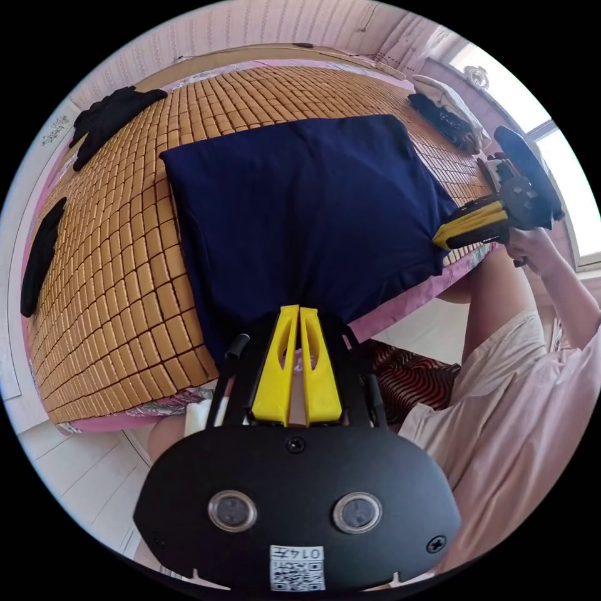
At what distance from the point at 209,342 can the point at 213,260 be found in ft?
0.34

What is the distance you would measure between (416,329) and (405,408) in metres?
1.03

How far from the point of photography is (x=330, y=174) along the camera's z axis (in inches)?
9.32

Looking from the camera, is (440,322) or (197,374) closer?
(197,374)

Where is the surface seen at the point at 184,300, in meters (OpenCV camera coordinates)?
(-0.156, -0.008, 0.204)

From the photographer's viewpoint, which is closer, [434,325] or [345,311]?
[345,311]

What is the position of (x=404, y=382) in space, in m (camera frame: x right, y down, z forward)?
(0.270, 0.199, 0.396)

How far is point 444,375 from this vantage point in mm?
318

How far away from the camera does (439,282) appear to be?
30.3 cm

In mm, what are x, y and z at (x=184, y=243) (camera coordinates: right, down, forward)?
(-161, -86, 200)

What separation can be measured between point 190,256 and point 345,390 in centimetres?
23.6

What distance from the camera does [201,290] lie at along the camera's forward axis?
0.20m

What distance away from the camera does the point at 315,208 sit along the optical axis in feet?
0.77

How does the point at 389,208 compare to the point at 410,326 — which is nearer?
the point at 389,208

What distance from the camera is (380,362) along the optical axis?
53.0 centimetres

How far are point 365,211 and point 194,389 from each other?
37.4cm

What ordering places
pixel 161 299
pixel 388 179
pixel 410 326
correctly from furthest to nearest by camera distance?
pixel 410 326
pixel 388 179
pixel 161 299

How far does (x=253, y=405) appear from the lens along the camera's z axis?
0.06m

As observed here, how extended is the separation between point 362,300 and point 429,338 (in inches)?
51.83

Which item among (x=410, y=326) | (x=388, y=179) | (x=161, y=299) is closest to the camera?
(x=161, y=299)

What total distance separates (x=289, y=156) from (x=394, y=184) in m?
0.19

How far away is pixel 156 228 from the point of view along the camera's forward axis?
0.20 meters

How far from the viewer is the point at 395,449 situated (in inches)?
1.65
